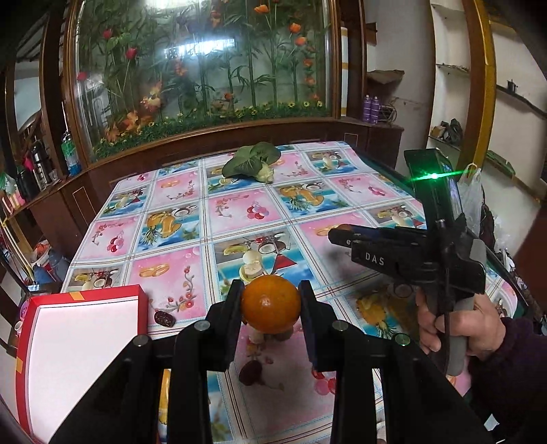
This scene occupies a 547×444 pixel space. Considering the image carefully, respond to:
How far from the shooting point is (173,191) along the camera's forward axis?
474mm

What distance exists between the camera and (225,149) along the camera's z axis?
1217mm

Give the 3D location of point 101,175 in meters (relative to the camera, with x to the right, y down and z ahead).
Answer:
(-1.103, -0.362, 1.007)

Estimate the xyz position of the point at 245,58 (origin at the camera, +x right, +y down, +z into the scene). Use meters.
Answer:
(-0.161, -1.084, 0.989)

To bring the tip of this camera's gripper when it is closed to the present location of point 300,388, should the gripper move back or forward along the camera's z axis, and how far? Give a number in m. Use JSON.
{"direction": "forward", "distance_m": 0.029}

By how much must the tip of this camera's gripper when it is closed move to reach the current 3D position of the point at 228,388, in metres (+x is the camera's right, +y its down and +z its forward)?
(-0.041, 0.119, 0.030)

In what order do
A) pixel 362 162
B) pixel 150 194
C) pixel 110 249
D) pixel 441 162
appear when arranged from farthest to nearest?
pixel 362 162 → pixel 150 194 → pixel 110 249 → pixel 441 162

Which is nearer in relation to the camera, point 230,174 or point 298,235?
point 298,235

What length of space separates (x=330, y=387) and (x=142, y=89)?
148.0 centimetres

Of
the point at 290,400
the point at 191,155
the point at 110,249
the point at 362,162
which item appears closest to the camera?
the point at 290,400

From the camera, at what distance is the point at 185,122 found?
1121 mm

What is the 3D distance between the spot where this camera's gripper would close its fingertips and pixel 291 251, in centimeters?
18.0

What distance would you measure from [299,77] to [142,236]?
1.415 meters

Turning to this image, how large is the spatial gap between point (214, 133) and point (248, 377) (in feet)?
4.099

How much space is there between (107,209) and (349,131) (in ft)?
4.920

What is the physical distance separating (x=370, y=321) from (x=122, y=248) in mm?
414

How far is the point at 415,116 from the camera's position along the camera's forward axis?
1175 millimetres

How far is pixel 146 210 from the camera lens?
16.31 inches

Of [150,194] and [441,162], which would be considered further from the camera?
[150,194]

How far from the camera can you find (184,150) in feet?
3.711

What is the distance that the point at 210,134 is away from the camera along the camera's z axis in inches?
44.47

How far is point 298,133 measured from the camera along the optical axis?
1294 mm

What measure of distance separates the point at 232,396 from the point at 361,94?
69.21 inches

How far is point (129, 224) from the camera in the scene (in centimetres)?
37.7

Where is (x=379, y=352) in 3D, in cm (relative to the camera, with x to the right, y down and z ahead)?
(4.0, 4.5, 6.1)

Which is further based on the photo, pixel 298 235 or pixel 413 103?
pixel 413 103

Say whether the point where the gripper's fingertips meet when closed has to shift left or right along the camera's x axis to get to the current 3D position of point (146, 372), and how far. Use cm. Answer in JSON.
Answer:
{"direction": "left", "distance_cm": 4.0}
